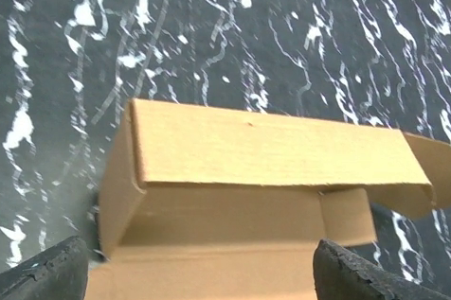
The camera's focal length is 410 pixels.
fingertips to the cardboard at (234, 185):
5.7cm
